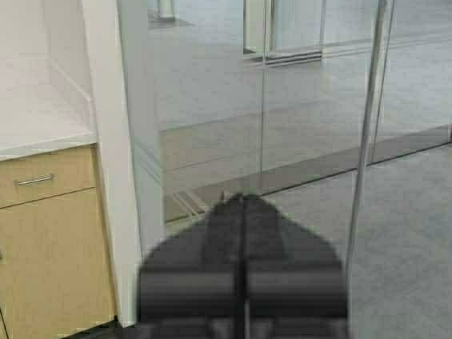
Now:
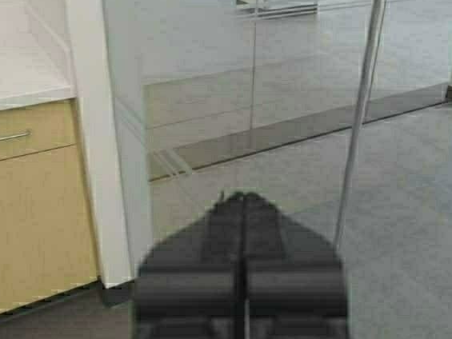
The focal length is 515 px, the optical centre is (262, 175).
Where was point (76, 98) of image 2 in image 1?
[96, 144]
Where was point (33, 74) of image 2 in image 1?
[56, 122]
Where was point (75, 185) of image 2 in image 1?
[94, 227]
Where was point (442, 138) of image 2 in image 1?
[450, 177]
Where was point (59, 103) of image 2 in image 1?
[81, 148]
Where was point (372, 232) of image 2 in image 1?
[383, 270]
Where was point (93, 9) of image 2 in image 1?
[114, 62]
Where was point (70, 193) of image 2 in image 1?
[89, 234]
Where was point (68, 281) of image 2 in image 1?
[85, 321]
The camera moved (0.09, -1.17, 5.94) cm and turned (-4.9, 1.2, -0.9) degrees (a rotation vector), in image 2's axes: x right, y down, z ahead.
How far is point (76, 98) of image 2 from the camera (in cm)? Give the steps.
In image 1: (96, 144)
Lens distortion: small
With the camera's turn undone = (96, 144) rotated by (4.9, -1.2, 0.9) degrees = (83, 96)
Shift in x = 83 - 76 = 7 px, too small to triangulate
Depth ≈ 135.3 cm
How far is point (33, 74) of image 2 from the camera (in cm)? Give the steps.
In image 1: (56, 122)
Lens distortion: small
With the camera's turn undone = (56, 122) rotated by (4.9, -1.2, 0.9) degrees = (42, 73)
Shift in x = 42 - 33 = 9 px, too small to triangulate
Depth ≈ 140.0 cm
